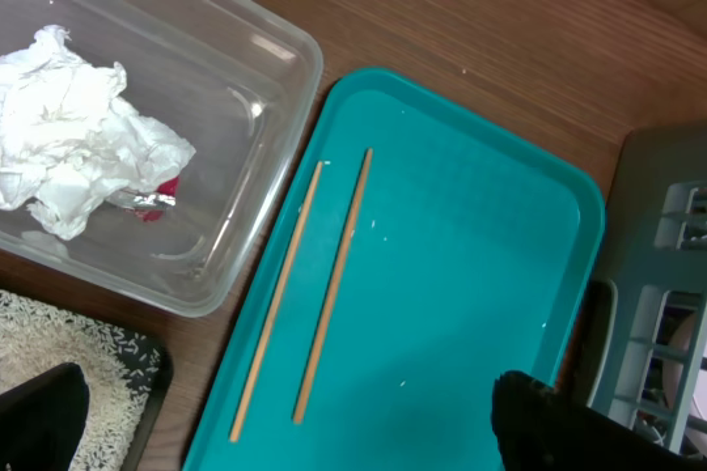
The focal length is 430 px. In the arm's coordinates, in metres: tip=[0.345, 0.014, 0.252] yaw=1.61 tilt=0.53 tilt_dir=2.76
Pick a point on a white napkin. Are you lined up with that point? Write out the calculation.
White napkin: pixel (71, 148)
Where the gripper would land: (225, 298)
Gap right in the picture ≈ -0.097 m
Gap up in the picture ≈ 0.093 m
Picture right, in the arm's axes = (cos(yaw), sin(yaw)) = (cos(1.61), sin(1.61)) = (-0.039, 0.999)
Picture up, in the arm's axes = (-sin(yaw), cos(yaw)) = (-0.999, -0.039)
Move = gap right × picture right + gap up × picture up = -0.097 × (-0.039, 0.999) + 0.093 × (-0.999, -0.039) = (-0.089, -0.101) m
Goal = tip + move = (0.345, 0.014) + (-0.089, -0.101) = (0.256, -0.087) m
Distance to move = √((-0.089)² + (-0.101)²) = 0.135 m
Lined up (within 0.02 m)? 0.135 ≥ 0.02, so no
